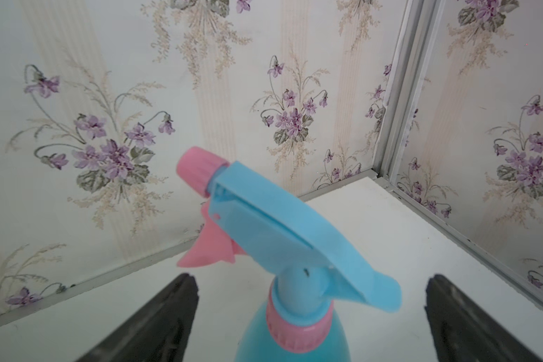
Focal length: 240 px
Is the fingertip distance to the bottle shorter than 2.1 centimeters? No.
